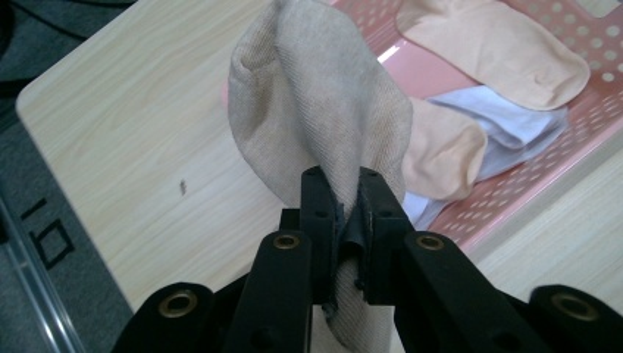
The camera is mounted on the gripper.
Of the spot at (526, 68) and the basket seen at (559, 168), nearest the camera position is the basket seen at (559, 168).
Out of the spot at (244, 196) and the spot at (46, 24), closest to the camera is the spot at (244, 196).
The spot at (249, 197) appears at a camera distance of 12.7 inches.
